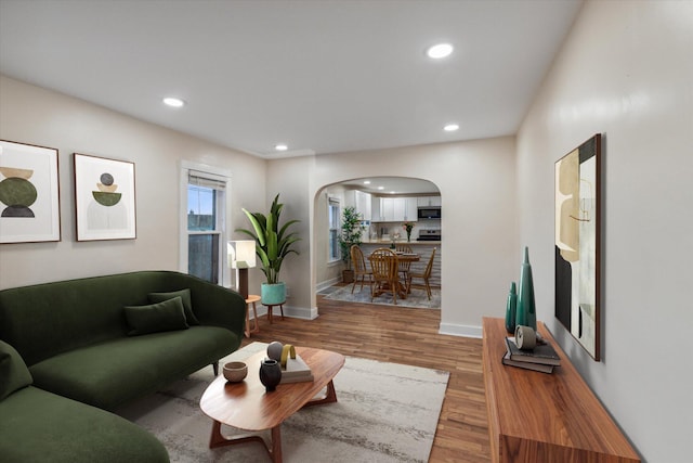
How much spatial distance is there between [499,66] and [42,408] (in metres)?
3.23

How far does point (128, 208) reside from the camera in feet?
10.2

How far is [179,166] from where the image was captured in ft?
12.1

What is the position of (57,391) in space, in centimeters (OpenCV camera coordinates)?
(-173, 96, 196)

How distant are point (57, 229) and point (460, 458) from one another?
10.8 feet

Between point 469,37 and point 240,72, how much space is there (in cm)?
147

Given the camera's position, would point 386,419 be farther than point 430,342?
No

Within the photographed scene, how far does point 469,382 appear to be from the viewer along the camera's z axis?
286 centimetres

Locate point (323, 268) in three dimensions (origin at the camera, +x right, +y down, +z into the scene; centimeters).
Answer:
(-51, 81, 725)

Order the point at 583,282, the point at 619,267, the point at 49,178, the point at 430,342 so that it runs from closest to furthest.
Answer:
the point at 619,267
the point at 583,282
the point at 49,178
the point at 430,342

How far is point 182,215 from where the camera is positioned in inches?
145

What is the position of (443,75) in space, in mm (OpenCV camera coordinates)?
(678, -1091, 2293)

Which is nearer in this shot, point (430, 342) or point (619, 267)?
point (619, 267)

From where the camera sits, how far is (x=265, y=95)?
8.78ft

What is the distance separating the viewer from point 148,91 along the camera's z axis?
2557 millimetres

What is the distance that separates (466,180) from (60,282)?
161 inches

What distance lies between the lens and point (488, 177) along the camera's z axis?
3.93 metres

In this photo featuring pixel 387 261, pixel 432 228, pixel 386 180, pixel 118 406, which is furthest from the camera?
pixel 432 228

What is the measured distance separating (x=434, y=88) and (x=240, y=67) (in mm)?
1417

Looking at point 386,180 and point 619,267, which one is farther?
point 386,180

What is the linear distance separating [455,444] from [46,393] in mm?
2378

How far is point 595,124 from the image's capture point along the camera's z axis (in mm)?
1348

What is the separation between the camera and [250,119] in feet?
10.7
